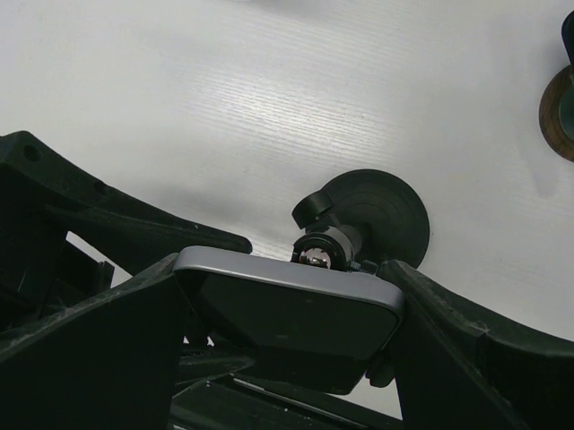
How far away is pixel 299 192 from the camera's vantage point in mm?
378

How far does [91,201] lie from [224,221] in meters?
0.21

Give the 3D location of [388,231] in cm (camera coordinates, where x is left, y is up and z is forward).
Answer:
(-9.3, -1.5, 35.3)

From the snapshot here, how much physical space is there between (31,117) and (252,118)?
239 mm

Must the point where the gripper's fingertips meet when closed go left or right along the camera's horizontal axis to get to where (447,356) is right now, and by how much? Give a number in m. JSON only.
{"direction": "right", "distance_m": 0.036}

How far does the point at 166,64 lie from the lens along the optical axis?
1.256ft

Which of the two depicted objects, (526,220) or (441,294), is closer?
(441,294)

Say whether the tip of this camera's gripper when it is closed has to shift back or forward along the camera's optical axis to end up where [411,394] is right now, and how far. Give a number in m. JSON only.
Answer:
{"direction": "back", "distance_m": 0.041}

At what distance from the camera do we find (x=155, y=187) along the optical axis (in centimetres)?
39.9

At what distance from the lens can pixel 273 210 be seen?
15.10 inches

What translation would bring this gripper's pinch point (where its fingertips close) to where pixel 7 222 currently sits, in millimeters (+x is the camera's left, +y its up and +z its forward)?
(119, 14, 16)

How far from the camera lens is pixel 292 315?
4.59 inches

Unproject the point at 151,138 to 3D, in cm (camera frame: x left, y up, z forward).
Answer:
(13.8, 7.8, 39.3)

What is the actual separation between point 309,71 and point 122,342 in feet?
1.08

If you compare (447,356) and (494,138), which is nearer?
(447,356)

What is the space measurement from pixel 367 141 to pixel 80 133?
0.29 m

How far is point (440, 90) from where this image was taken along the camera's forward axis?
1.146ft

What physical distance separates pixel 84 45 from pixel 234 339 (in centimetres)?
38.5

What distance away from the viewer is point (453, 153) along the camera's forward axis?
354 mm

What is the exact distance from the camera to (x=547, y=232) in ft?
1.15

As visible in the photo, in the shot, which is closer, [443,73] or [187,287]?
[187,287]

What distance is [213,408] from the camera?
41.7cm

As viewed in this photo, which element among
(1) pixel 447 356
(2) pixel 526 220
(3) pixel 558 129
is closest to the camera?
(1) pixel 447 356

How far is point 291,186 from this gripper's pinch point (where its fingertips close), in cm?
23.3

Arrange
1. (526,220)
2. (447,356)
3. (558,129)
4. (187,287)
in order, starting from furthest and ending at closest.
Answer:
1. (526,220)
2. (558,129)
3. (187,287)
4. (447,356)

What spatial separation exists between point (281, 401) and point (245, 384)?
4.2 cm

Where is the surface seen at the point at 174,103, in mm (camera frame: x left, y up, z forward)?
(112, 111, 386)
